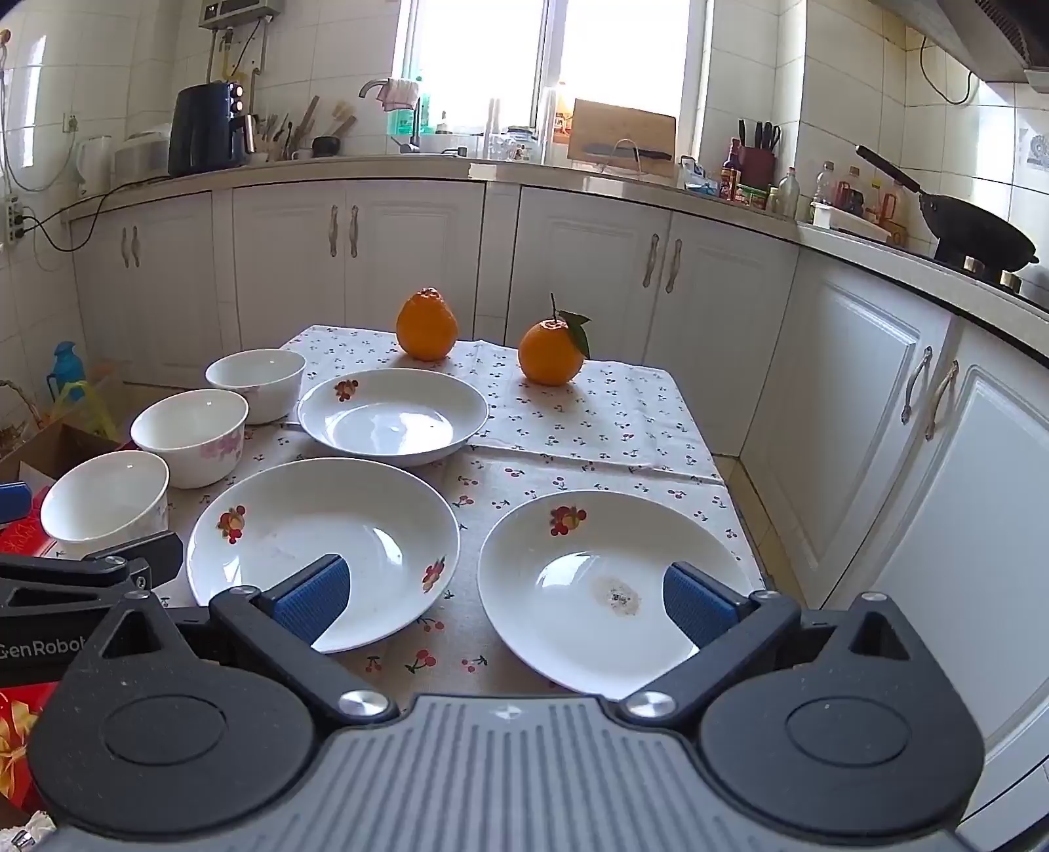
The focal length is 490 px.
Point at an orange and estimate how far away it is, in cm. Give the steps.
Pixel: (427, 329)
Edges: (407, 299), (443, 357)
Size in the image = √((443 − 407)² + (357 − 299)²) = 68 px
Physical size ≈ 9.1 cm
Distance = focal length × physical size / size in the image = 490 × 9.1 / 68 = 65.6 cm
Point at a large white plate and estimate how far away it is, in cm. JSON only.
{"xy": [369, 513], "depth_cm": 35.5}
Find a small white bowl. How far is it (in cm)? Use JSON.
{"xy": [111, 501], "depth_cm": 28.8}
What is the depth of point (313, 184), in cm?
110.4
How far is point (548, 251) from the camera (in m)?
1.170
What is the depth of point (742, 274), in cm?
113.3
